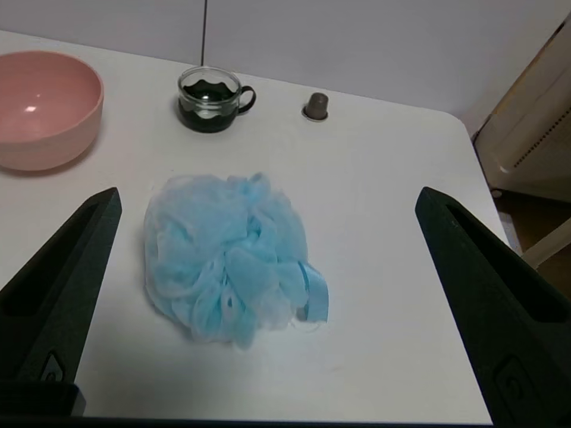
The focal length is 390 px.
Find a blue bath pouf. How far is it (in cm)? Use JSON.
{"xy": [227, 255], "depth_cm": 25.8}
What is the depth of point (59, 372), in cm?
7.7
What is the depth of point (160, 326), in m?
0.325
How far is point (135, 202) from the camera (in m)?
0.402
